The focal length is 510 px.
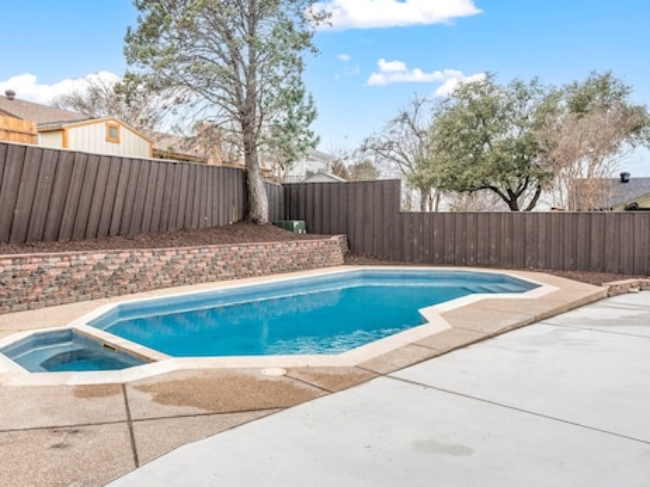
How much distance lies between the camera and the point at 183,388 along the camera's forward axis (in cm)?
328

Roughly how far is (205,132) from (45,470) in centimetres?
973

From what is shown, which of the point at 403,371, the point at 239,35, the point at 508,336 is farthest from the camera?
the point at 239,35

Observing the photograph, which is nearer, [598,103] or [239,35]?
[239,35]

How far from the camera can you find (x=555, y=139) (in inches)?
530

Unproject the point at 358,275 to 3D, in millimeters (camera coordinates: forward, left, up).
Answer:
(10335, -661, -642)

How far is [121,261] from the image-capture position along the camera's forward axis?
23.5ft

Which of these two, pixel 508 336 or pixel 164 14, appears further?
pixel 164 14

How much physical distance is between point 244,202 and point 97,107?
51.5ft

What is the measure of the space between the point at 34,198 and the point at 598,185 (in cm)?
1240

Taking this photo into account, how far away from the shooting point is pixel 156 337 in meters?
5.60

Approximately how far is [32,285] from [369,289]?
5.41m

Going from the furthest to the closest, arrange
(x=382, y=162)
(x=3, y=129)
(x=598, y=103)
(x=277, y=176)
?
1. (x=382, y=162)
2. (x=277, y=176)
3. (x=598, y=103)
4. (x=3, y=129)

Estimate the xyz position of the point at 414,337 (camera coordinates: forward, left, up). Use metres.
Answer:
(4.66, -0.80, -0.84)

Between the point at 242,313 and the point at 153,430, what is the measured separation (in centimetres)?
449

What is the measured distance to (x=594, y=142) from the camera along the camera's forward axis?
12904 mm

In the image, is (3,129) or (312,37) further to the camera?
(312,37)

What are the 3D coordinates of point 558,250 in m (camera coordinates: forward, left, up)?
(10.42, -4.58, -0.13)

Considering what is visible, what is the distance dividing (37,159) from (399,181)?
24.8ft

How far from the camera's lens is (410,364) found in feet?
12.8

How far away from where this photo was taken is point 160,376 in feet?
11.5

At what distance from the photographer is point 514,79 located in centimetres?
1545

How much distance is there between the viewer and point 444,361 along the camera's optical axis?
4009 millimetres
